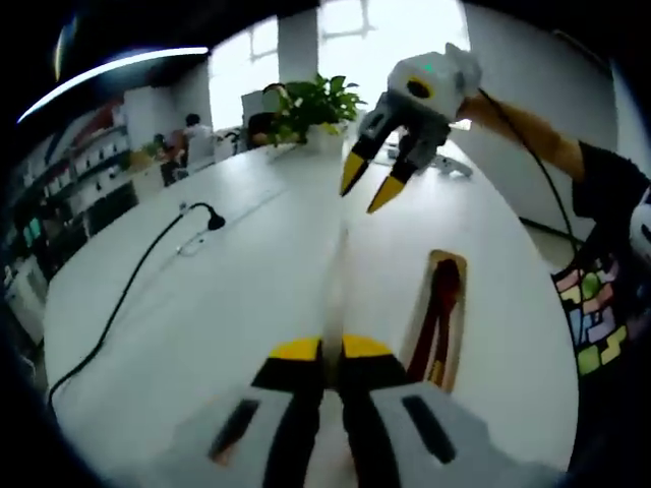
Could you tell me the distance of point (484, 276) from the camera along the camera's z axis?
0.228 metres

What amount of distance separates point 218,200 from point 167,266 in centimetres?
25.2

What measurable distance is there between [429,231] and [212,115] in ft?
13.881

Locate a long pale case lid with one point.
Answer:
(335, 285)

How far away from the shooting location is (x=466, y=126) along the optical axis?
169.8cm

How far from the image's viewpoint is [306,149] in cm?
92.9

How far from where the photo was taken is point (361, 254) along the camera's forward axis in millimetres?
281

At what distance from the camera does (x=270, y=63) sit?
83.76 inches

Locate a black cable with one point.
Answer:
(134, 273)

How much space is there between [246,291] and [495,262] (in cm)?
34.4

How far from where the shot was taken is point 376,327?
18.6cm

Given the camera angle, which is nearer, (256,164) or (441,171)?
(441,171)

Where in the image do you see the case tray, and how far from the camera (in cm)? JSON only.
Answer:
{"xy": [419, 325], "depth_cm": 18.1}

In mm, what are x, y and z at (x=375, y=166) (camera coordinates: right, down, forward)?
(143, -243, 651)

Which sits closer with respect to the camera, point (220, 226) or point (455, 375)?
point (455, 375)

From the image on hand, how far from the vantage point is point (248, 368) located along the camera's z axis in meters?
0.152

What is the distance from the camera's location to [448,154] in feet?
2.992

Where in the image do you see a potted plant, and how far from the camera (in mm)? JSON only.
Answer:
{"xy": [310, 102], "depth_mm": 726}

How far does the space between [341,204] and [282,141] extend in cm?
65.4

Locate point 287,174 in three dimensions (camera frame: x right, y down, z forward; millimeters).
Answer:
(-132, -199, 606)

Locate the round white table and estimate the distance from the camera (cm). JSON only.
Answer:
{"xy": [204, 336], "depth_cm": 17.6}

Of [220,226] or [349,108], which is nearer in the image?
[220,226]
